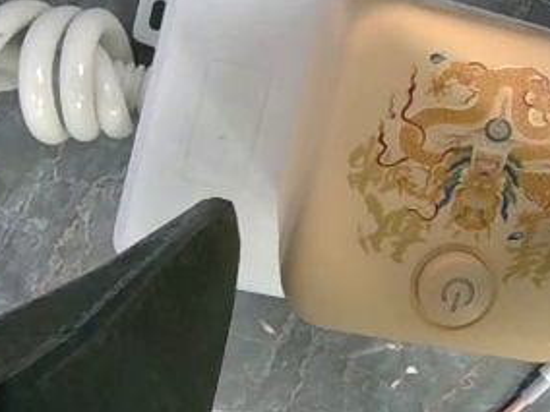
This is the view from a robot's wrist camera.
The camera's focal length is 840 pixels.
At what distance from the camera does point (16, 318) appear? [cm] 10.2 centimetres
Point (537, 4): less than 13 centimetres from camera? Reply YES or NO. NO
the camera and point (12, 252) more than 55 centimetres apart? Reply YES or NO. NO
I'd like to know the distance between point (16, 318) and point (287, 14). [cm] 10.3 centimetres
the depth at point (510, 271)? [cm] 14.0 centimetres
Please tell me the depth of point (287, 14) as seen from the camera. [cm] 18.4 centimetres
